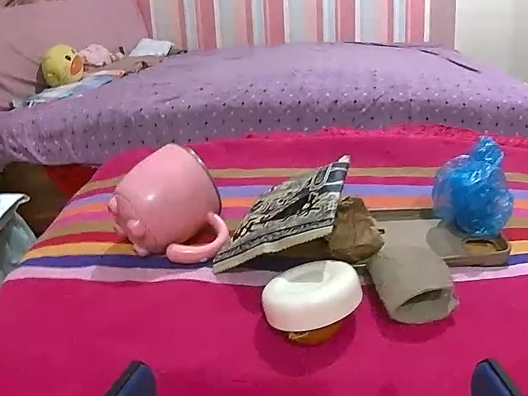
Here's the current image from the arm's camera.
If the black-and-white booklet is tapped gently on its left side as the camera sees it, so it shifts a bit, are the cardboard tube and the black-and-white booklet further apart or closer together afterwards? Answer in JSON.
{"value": "closer together"}
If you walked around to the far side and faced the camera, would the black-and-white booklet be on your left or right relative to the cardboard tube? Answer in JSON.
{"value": "right"}
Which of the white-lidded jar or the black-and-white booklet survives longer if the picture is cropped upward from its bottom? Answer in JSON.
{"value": "the black-and-white booklet"}
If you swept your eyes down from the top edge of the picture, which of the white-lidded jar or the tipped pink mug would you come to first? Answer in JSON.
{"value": "the tipped pink mug"}
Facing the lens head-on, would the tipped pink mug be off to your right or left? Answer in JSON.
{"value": "right"}
